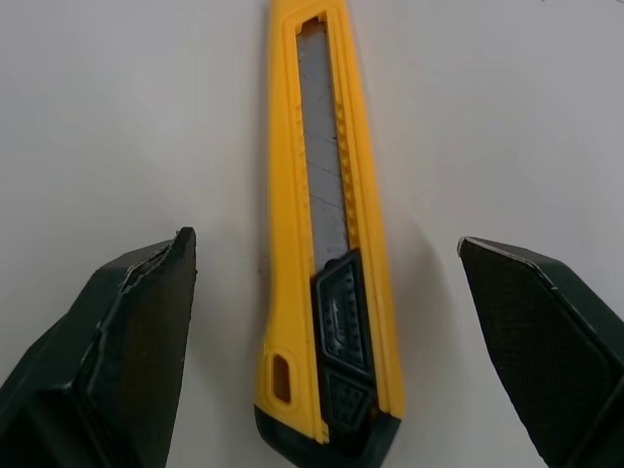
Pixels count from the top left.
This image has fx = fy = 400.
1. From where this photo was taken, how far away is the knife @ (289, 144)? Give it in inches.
4.1 in
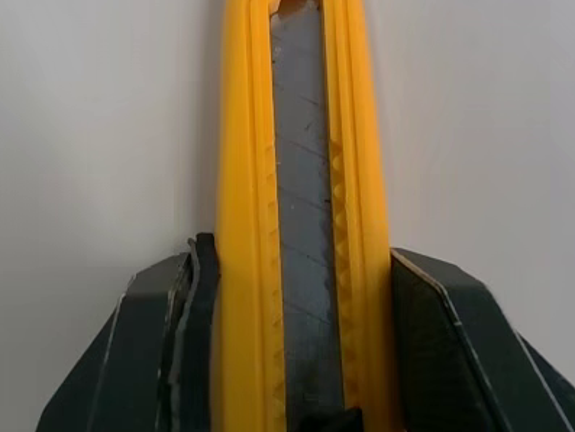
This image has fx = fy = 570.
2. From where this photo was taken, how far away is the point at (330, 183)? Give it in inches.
3.8 in
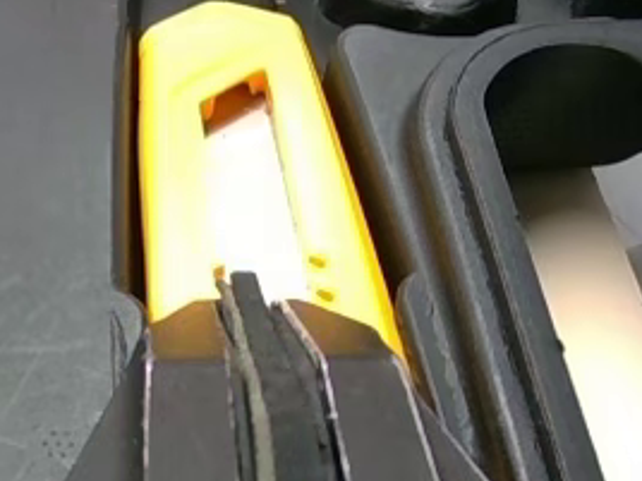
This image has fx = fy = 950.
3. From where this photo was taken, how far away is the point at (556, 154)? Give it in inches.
5.3 in
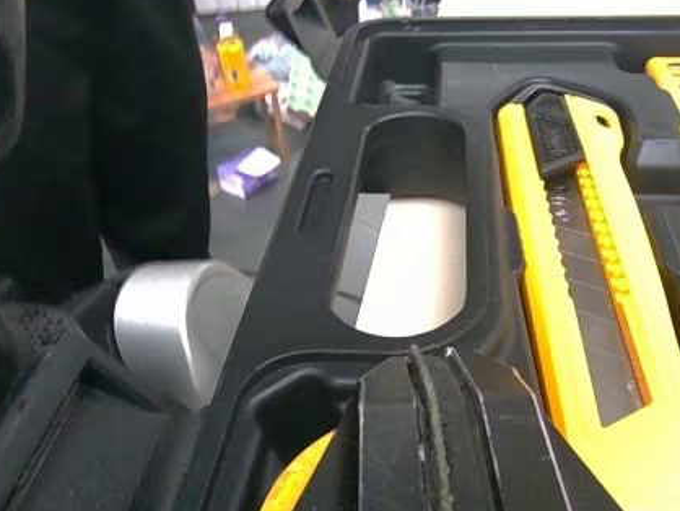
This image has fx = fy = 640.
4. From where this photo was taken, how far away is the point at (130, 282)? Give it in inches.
14.0 in
